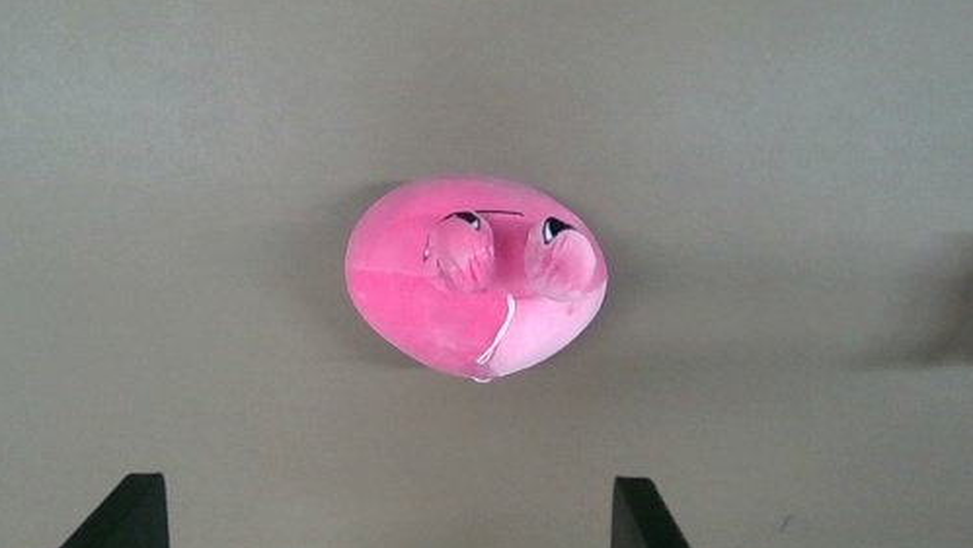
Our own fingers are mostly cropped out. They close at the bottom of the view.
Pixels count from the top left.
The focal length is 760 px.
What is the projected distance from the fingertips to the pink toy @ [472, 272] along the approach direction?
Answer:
around 29.7 centimeters
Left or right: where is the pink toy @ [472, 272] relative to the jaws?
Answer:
right
